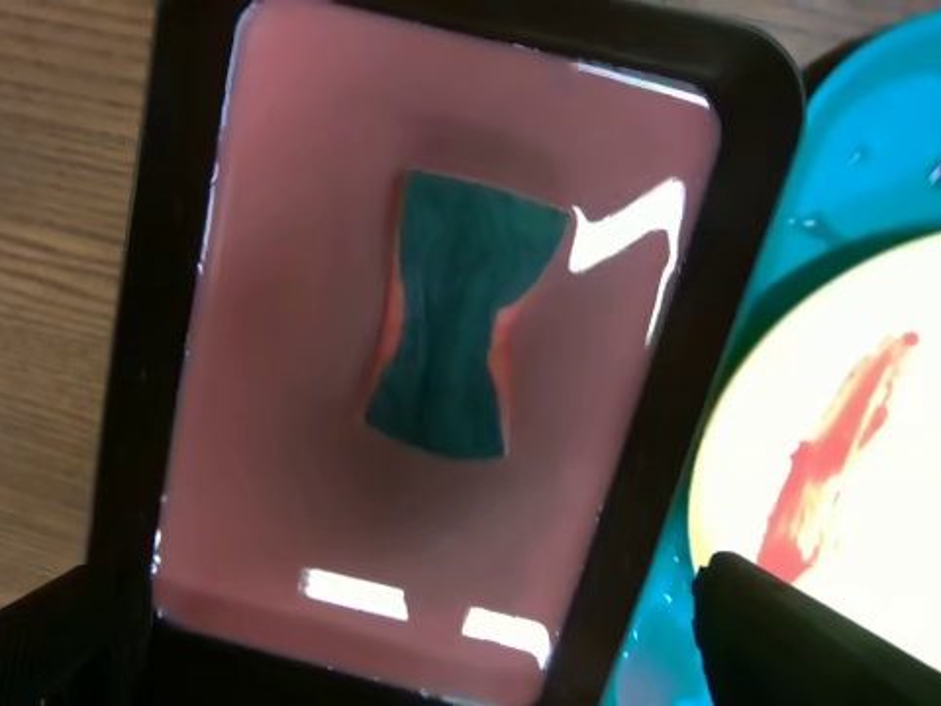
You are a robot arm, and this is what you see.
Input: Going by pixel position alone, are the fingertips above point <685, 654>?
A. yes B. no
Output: A
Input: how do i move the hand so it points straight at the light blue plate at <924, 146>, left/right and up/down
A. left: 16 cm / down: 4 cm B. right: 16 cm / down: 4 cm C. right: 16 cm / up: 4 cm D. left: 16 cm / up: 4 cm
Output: C
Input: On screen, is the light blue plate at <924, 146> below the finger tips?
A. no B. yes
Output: A
